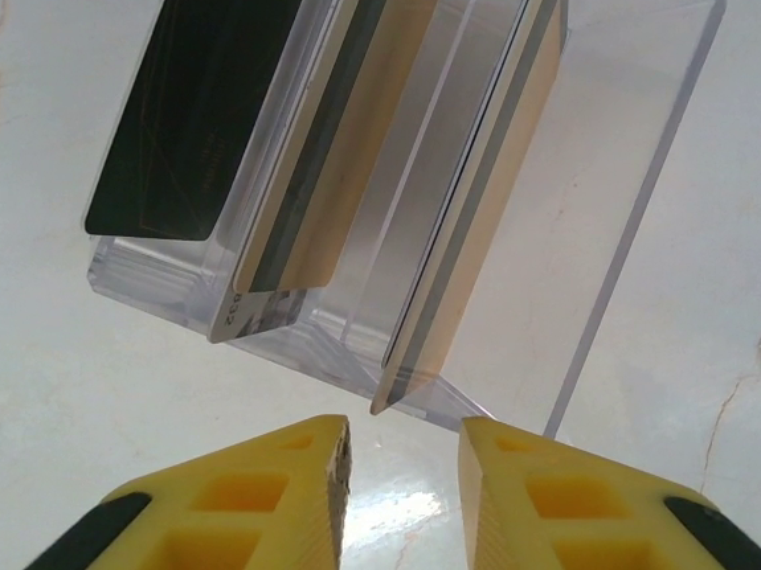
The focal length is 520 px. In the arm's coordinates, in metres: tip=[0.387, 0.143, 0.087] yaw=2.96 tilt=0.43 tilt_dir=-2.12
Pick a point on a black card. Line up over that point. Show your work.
Black card: at (232, 3)
Where the gripper would land: (368, 347)
Gap right in the image ≈ -0.034 m
Gap up in the image ≈ 0.088 m
Image right, in the arm's axes = (cos(yaw), sin(yaw)) = (cos(2.96), sin(2.96)) = (-0.984, 0.181)
Image up, in the arm's axes = (-sin(yaw), cos(yaw)) = (-0.181, -0.984)
Move = gap right × image right + gap up × image up = -0.034 × (-0.984, 0.181) + 0.088 × (-0.181, -0.984) = (0.018, -0.093) m
New position = tip + move = (0.387, 0.143) + (0.018, -0.093) = (0.405, 0.050) m
Distance to move = √(0.018² + (-0.093)²) = 0.095 m
Lined up already (within 0.02 m)? 0.095 ≥ 0.02, so no
